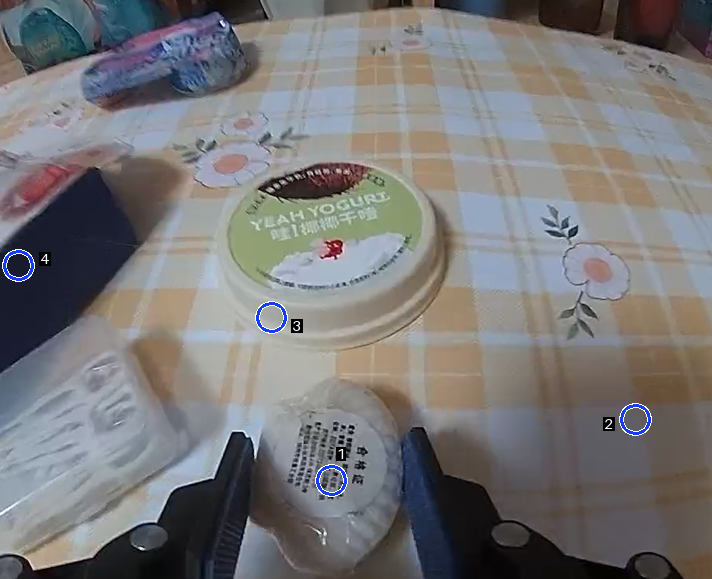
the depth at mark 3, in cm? 16.1 cm
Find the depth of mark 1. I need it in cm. 10.9 cm
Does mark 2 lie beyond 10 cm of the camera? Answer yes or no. yes
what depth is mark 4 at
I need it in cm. 15.6 cm
